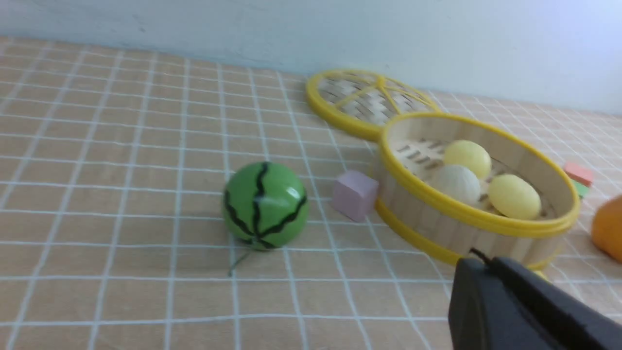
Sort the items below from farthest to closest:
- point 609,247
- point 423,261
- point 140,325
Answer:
point 609,247, point 423,261, point 140,325

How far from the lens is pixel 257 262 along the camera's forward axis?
38.1 cm

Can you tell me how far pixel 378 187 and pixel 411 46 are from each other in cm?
40.6

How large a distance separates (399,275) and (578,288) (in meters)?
0.192

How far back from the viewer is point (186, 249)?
37.6 cm

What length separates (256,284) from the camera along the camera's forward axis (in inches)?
14.21

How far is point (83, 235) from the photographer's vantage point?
0.364 m

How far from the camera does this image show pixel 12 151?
431 millimetres

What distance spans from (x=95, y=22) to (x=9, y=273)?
0.472m

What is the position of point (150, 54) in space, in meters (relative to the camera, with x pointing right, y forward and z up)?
(-0.257, 0.695, 0.198)

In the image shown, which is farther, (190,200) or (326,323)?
(190,200)

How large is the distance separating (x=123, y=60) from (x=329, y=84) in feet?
1.017

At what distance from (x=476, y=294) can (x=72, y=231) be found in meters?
0.358

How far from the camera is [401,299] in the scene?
0.381 metres

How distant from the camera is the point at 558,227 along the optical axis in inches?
16.41

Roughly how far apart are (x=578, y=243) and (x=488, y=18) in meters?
0.440

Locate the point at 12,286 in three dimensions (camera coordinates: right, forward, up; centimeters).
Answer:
(-21.4, 31.2, -7.5)

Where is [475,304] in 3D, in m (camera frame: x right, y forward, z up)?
(0.035, 0.095, -0.027)

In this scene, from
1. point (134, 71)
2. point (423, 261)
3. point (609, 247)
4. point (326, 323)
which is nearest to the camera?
point (326, 323)

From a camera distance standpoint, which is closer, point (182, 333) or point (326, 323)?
point (182, 333)

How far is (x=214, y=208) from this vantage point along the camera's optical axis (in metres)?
0.426

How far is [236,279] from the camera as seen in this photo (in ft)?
1.183
